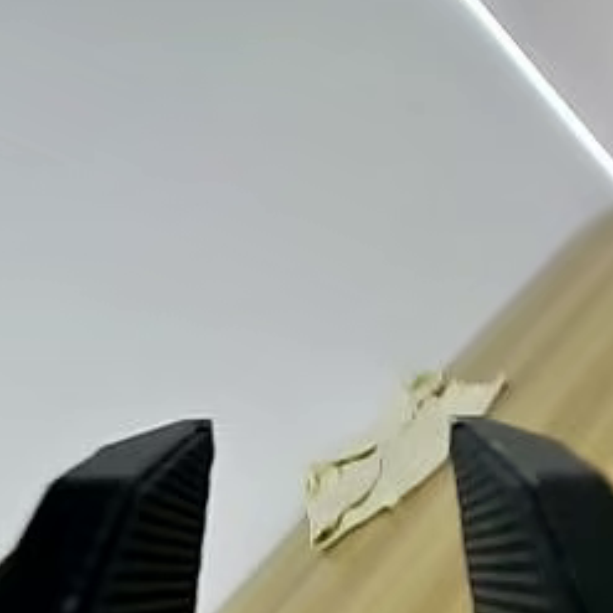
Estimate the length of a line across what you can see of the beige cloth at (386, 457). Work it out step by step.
Physical span ≈ 21.9 cm
Edges: (311, 522), (475, 382)
Span in pixels = √((475 - 311)² + (522 - 382)²) = 216 px
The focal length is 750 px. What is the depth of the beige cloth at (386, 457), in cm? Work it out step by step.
Distance = focal length × physical span / span in pixels = 750 × 21.9 / 216 = 76.0 cm
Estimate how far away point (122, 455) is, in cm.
8.3
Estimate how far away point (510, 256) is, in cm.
91.3
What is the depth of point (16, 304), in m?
0.676
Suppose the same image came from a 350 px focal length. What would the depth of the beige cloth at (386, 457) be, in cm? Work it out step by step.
Distance = focal length × physical span / span in pixels = 350 × 21.9 / 216 = 35.5 cm
